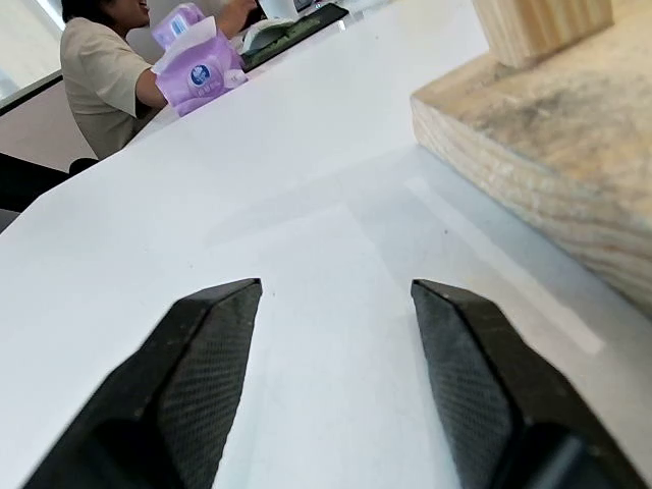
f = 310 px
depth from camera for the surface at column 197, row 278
17.7 centimeters
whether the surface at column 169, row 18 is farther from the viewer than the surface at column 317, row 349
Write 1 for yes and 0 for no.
1
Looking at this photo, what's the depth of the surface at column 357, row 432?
8.7 centimeters
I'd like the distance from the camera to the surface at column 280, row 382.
10.9 centimeters
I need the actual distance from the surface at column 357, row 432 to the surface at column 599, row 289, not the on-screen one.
7.9 centimeters
